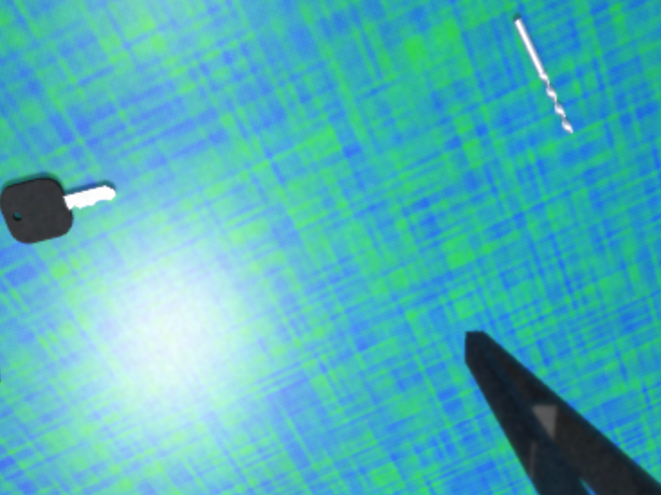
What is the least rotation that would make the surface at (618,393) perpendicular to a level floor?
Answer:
90°.
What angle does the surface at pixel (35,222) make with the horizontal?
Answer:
0°.
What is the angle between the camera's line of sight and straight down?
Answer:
27°.
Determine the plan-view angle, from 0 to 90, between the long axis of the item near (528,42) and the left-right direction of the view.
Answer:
59°.
